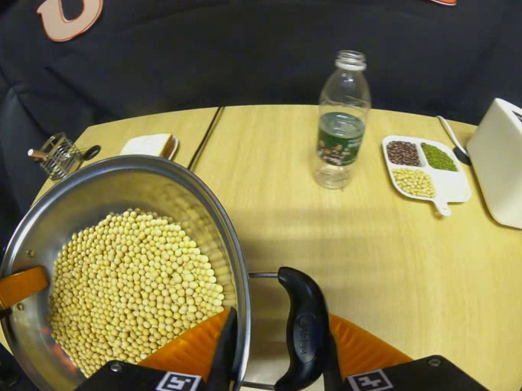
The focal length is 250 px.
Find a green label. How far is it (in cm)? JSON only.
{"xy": [335, 147], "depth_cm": 27.0}
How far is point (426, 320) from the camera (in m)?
0.21
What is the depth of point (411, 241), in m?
0.28
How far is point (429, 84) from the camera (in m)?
0.42
